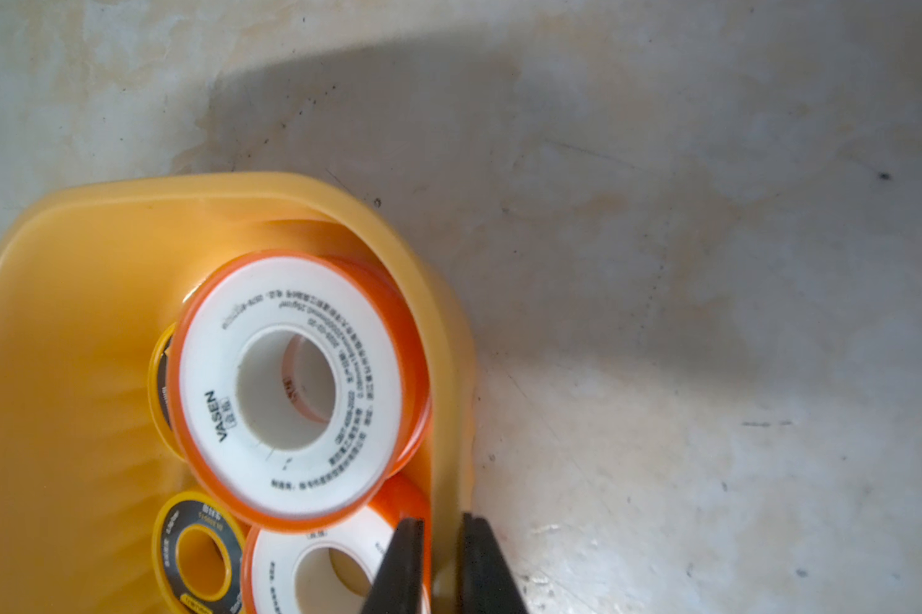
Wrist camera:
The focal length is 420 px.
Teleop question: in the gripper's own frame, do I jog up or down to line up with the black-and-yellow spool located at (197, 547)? down
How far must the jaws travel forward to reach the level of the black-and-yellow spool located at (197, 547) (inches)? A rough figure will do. about 2 inches
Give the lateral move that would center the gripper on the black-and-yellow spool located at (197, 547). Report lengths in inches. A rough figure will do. 4 inches left
